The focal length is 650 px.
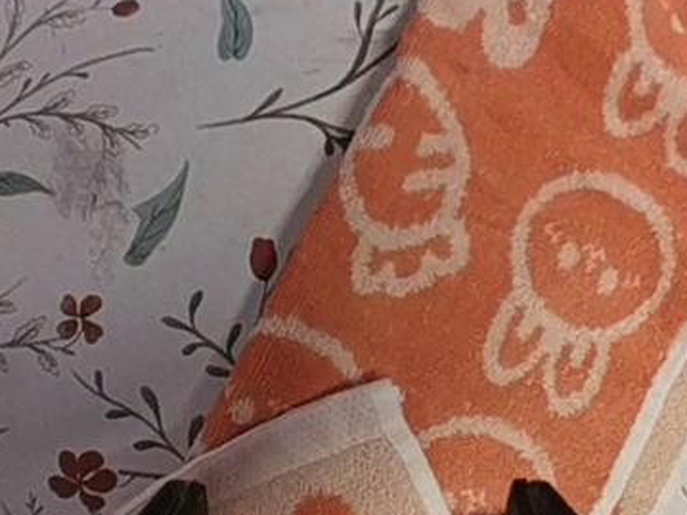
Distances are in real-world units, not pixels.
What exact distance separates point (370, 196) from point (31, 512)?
134mm

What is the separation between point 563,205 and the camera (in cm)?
17.4

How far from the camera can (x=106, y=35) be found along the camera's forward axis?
174 mm

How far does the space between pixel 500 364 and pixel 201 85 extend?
0.369ft

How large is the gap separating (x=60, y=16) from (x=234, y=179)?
0.245 feet

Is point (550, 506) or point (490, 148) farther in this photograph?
point (490, 148)

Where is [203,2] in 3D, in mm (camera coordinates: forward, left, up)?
(176, 41, 73)

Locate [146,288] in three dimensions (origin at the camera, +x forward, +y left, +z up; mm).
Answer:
(172, 53, -9)

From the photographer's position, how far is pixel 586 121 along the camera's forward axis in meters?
0.176

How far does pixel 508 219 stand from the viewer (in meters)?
0.173

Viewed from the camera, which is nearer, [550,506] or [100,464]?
[550,506]

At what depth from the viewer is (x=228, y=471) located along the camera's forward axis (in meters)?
0.156

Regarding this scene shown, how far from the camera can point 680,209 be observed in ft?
0.568

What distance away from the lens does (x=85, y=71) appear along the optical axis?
17.3 cm

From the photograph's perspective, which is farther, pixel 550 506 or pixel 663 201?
pixel 663 201

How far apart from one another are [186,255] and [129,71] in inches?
2.18

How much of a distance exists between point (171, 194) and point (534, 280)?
0.335 feet

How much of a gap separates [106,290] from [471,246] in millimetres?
100

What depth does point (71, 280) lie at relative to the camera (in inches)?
6.74

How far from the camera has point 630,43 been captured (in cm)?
17.4

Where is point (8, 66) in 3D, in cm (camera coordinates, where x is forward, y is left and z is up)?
(17.2, 10.1, 5.5)
